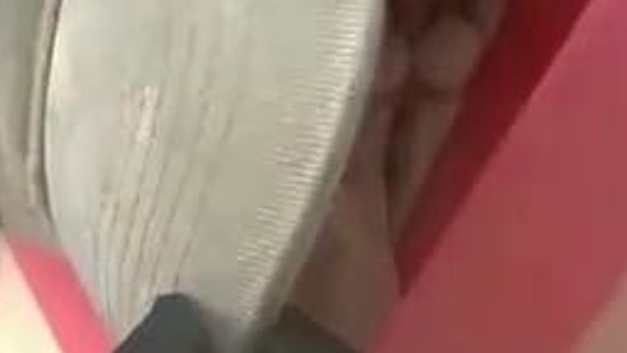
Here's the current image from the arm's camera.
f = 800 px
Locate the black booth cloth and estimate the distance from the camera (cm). Black booth cloth not found.
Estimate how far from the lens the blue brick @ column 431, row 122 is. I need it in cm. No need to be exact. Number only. Not in the image.
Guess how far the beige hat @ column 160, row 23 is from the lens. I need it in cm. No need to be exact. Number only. 12
